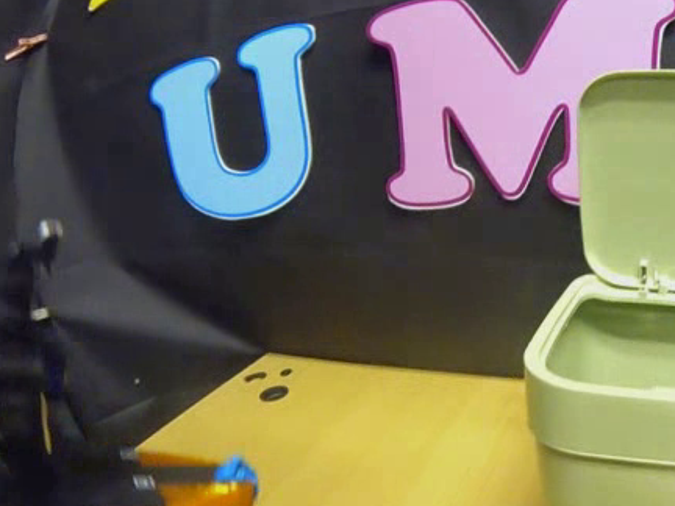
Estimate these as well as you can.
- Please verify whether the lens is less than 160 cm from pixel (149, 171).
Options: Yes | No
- Yes
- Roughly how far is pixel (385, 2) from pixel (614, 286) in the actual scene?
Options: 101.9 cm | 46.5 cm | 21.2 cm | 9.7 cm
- 46.5 cm
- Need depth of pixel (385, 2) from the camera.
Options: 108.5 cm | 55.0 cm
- 55.0 cm
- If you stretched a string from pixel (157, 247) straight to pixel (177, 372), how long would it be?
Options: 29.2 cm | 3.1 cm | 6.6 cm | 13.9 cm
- 29.2 cm
